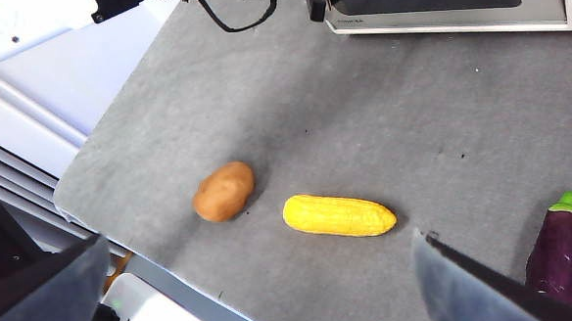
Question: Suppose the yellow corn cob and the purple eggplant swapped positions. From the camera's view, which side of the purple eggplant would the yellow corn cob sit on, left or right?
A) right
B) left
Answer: A

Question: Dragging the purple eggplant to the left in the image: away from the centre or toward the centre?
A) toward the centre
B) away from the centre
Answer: A

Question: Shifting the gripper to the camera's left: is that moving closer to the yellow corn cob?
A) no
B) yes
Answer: A

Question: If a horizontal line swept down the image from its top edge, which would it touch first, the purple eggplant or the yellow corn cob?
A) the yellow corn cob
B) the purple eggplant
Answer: A

